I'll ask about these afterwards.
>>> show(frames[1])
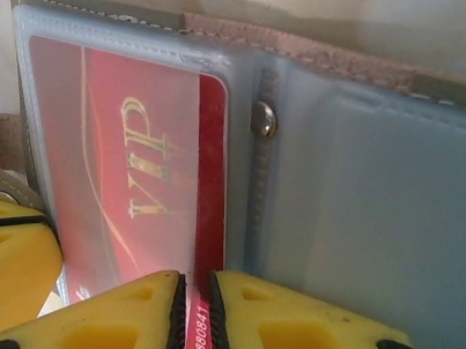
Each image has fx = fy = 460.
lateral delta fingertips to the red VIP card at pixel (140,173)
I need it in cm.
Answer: 1.2 cm to the left
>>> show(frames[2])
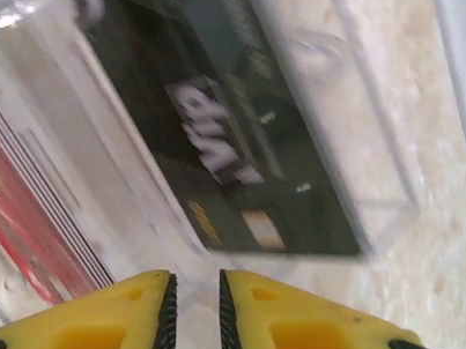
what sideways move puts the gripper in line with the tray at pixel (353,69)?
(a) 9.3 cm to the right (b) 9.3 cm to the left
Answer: (a) 9.3 cm to the right
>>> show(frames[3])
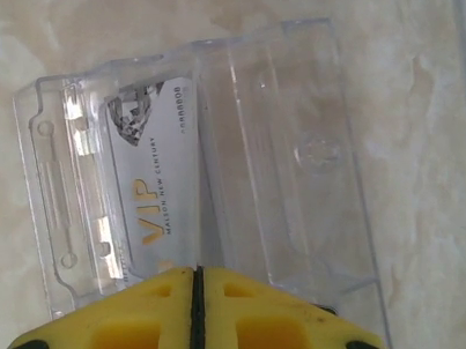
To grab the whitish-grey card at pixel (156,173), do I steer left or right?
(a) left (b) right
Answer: (a) left
